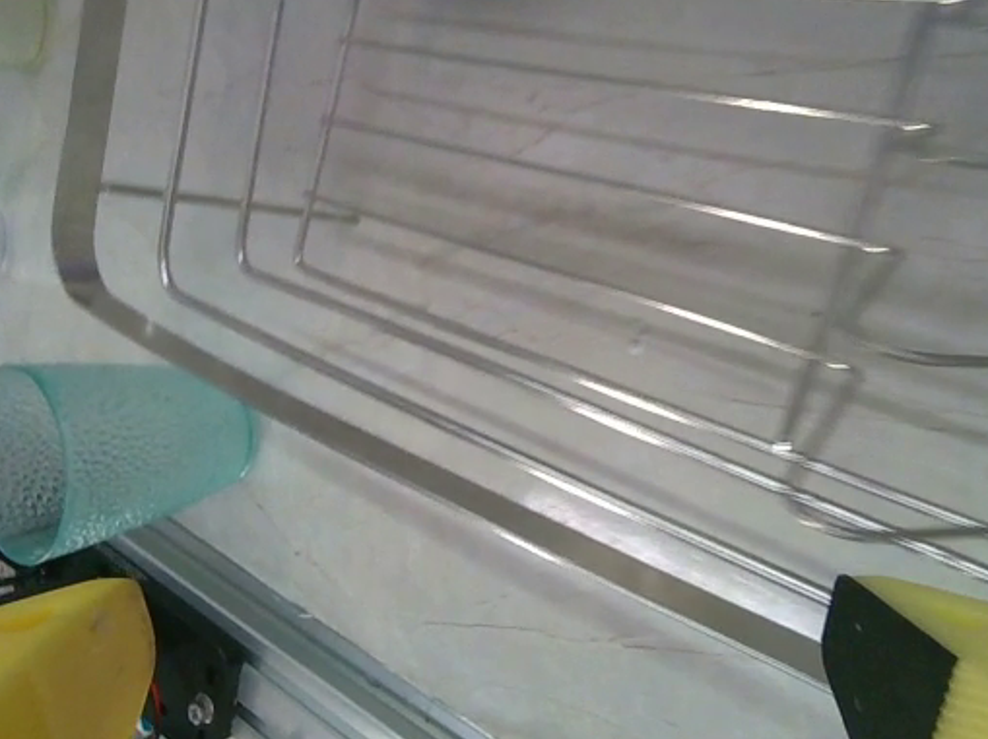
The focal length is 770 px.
| tool tip to the teal cup along axis | 157 millimeters |
| tool tip to the rack @ column 474, row 90 along axis | 225 millimeters |
| the teal cup lateral side relative to the gripper | left |
| lateral gap from the jaws to the rack @ column 474, row 90 | 3 millimeters left |
| Up or down in image to aim the gripper at the rack @ column 474, row 90 | up |
